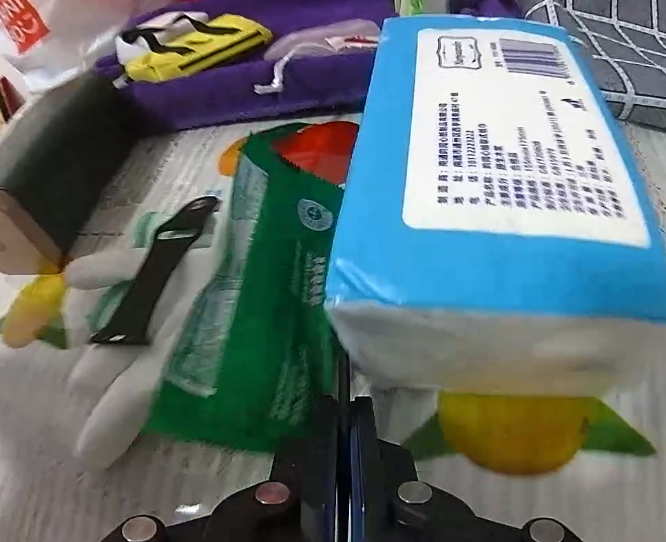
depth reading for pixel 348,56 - 20.6 cm
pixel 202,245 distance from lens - 17.0 cm
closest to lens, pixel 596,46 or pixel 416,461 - Pixel 416,461
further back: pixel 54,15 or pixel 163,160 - Pixel 54,15
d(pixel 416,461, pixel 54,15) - 51.9 cm
